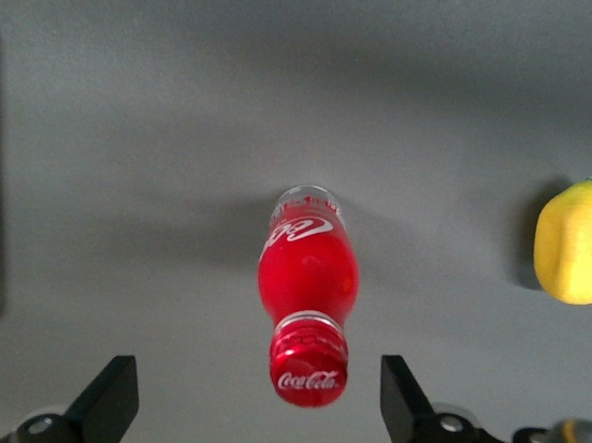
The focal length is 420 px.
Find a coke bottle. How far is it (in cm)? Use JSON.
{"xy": [308, 308], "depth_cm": 16.3}
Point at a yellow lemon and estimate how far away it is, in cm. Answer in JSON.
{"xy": [579, 242], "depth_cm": 26.3}
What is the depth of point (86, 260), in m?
0.33
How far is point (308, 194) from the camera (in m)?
0.30
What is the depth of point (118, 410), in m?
0.12
